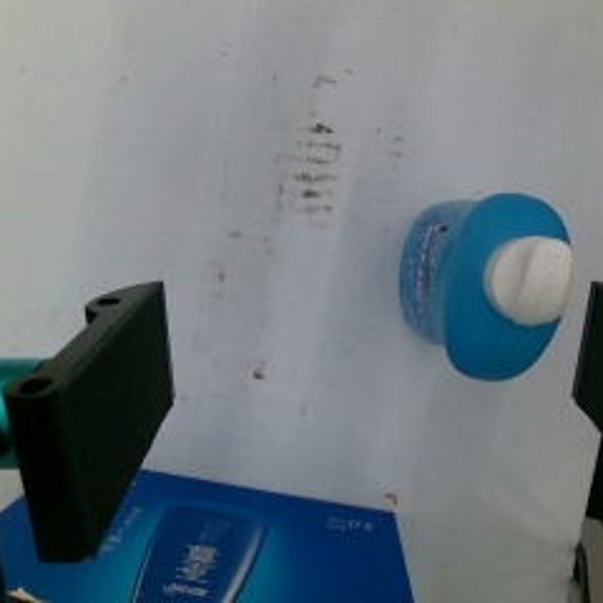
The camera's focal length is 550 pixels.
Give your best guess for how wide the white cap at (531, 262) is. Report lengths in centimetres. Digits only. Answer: 2.9
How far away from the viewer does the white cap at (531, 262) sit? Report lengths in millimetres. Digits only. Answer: 192
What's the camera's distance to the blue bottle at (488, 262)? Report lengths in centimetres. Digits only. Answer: 21.3
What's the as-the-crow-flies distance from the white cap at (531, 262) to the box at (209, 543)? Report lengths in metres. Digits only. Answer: 0.249
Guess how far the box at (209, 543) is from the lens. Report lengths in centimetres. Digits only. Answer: 32.2
